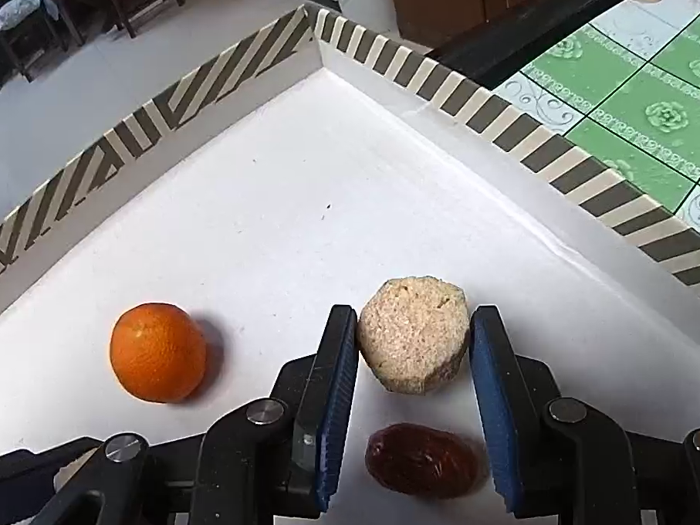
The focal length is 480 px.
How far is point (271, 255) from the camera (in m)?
0.163
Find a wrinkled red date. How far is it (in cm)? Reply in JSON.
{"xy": [421, 462], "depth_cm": 10.4}
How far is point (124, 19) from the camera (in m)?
2.349
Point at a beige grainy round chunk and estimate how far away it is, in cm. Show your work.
Pixel: (416, 322)
Endpoints: (413, 277), (413, 393)
Apparent size = 393 − 277 = 116 px
Actual size ≈ 2.9 cm
Depth = focal length × actual size / apparent size = 480 × 2.9 / 116 = 12.0 cm
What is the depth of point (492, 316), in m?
0.112
